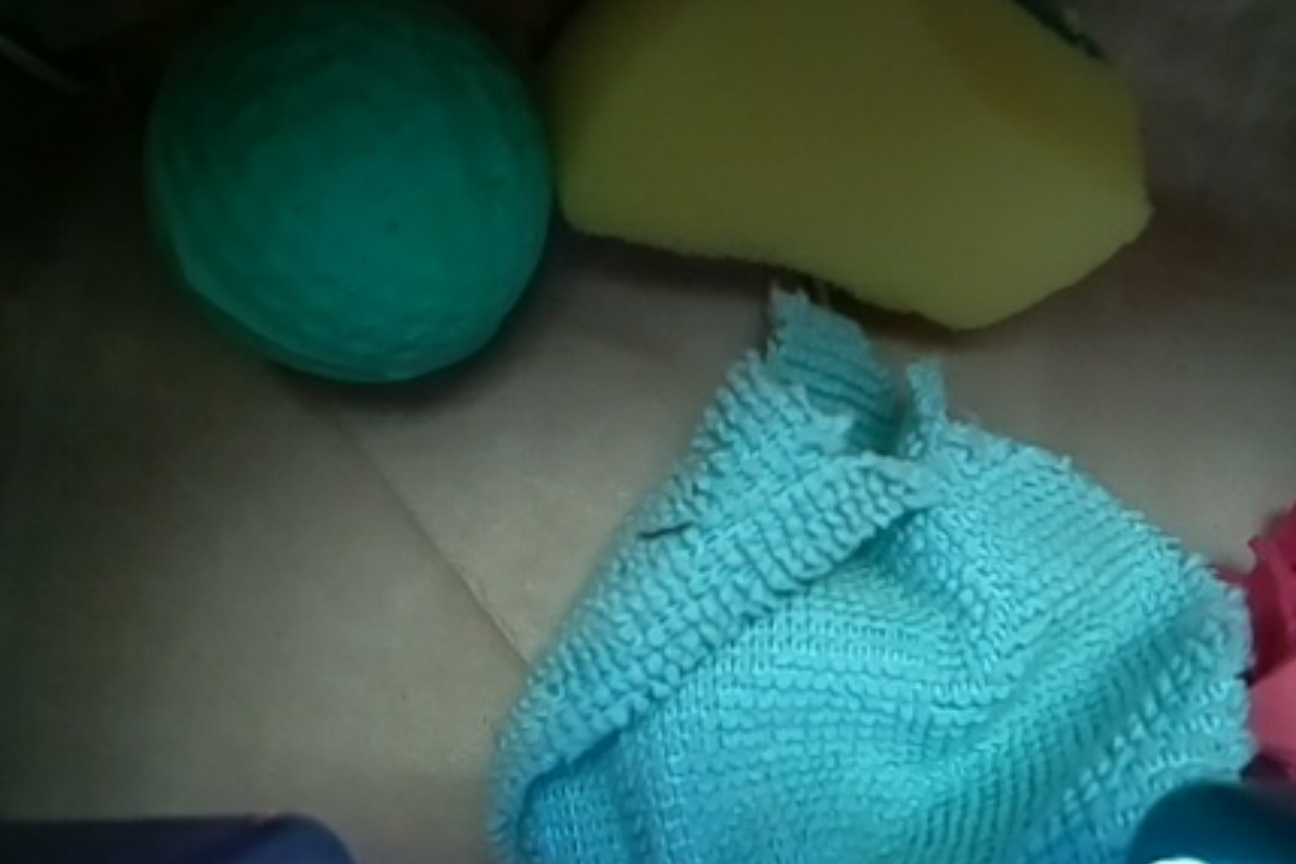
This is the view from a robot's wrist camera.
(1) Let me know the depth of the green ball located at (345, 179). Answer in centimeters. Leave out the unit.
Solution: 9.4
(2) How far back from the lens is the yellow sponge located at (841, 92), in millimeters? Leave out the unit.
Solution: 104
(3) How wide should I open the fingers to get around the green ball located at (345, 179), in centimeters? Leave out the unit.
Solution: 4.0
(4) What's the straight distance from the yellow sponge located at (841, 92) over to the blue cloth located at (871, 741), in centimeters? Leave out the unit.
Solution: 6.7
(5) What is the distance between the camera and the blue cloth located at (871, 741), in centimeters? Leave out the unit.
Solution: 9.9
